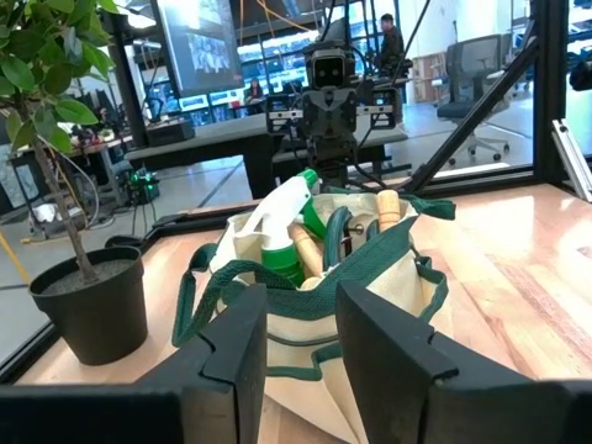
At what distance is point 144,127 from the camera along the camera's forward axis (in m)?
1.110

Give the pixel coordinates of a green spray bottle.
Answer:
(281,227)

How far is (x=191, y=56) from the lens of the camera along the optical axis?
3.664ft

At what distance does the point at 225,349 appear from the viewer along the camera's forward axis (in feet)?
0.220

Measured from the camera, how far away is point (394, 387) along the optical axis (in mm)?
71

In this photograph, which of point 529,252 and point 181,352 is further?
point 529,252

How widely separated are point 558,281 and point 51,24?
0.520 m

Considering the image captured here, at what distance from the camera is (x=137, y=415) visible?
0.034 meters

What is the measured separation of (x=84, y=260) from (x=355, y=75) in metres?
0.447

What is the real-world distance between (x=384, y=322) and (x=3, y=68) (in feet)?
1.164

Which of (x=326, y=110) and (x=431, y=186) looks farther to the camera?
(x=431, y=186)

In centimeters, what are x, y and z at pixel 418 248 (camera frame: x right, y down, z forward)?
(16.3, 3.6, 55.1)

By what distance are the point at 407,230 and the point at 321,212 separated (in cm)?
12.1

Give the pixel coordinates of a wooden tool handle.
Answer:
(389,210)

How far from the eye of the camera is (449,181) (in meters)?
0.808

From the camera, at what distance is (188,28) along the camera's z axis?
1.111 m

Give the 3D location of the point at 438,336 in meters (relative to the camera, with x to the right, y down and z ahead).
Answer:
(0.026, 0.021, 0.075)

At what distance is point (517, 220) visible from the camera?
0.602m

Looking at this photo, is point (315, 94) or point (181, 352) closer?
point (181, 352)
